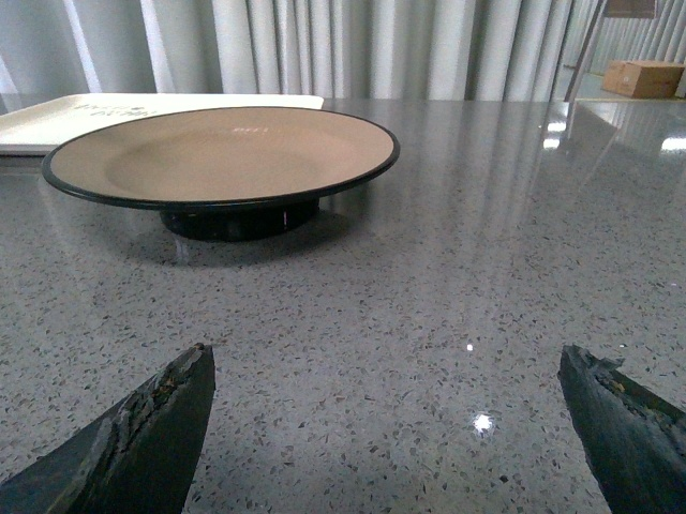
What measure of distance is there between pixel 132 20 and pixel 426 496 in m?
0.814

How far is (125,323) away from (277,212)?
0.371 feet

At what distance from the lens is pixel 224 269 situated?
9.47 inches

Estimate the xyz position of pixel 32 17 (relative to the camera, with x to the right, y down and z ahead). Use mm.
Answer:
(-503, -397, 686)

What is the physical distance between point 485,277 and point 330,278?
8.4 centimetres

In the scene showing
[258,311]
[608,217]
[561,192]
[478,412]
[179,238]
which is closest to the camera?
[478,412]

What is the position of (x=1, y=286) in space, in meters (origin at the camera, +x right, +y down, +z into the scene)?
(-0.182, 0.013, 0.226)

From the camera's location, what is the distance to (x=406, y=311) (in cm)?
20.7

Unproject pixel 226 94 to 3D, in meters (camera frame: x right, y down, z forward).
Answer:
(-0.188, -0.271, 0.686)

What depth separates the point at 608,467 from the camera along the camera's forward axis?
3.29 inches

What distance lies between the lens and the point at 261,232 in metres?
0.271

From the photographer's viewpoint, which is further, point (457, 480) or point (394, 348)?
point (394, 348)

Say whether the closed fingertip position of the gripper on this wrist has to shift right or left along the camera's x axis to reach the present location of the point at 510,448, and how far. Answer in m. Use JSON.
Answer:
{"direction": "right", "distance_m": 0.048}

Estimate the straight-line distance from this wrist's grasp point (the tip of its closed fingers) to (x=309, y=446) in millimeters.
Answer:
61

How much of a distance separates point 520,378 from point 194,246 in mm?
195

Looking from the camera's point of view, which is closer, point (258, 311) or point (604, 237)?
point (258, 311)

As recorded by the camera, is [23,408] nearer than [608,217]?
Yes

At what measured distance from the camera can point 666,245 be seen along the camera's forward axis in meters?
0.265

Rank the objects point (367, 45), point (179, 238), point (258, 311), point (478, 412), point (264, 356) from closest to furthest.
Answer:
point (478, 412)
point (264, 356)
point (258, 311)
point (179, 238)
point (367, 45)

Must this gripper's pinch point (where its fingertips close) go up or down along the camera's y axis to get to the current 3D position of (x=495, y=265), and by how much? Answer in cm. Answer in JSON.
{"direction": "up", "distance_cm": 2.1}

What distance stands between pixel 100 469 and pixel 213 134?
334mm

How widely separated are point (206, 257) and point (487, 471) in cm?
18.5

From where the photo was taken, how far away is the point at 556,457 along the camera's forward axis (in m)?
0.139

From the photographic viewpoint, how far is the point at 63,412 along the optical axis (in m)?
0.154

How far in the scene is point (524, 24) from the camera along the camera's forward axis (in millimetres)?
650

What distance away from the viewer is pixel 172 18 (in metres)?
0.654

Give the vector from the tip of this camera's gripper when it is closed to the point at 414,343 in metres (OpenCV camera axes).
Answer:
(0.023, 0.013, 0.087)
